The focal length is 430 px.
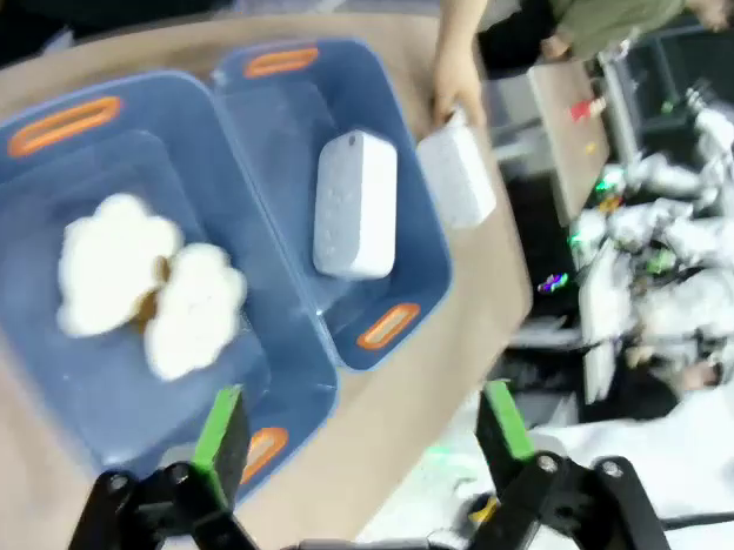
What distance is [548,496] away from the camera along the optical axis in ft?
0.284

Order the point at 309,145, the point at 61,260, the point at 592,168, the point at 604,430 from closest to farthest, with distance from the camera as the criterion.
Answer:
the point at 61,260 → the point at 309,145 → the point at 604,430 → the point at 592,168

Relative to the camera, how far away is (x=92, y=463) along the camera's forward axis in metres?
0.258

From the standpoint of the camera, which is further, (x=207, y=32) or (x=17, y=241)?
(x=207, y=32)

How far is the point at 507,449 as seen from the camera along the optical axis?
110 millimetres

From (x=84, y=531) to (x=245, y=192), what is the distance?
0.252 meters

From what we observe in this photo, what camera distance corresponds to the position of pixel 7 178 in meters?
0.223

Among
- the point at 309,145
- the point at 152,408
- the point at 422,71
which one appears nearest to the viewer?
the point at 152,408

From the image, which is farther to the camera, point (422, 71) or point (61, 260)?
point (422, 71)

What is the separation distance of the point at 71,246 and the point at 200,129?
0.414 feet

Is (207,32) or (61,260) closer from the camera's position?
(61,260)

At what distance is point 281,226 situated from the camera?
1.360 feet

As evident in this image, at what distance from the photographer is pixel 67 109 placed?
0.206 metres

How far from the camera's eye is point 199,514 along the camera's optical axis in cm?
8.8

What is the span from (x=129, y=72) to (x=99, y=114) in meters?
0.105

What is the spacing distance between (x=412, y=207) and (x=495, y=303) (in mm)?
348

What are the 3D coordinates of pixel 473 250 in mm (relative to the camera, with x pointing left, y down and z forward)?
(-175, -40, 689)

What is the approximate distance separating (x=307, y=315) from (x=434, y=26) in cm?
63.2

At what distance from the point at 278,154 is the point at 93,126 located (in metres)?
0.198

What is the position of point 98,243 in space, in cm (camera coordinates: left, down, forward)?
(17.8, -2.1, 24.4)

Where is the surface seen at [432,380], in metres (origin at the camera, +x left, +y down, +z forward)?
(-0.092, 0.148, 0.583)

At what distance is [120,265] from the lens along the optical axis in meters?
0.255

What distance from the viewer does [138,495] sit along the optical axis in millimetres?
87
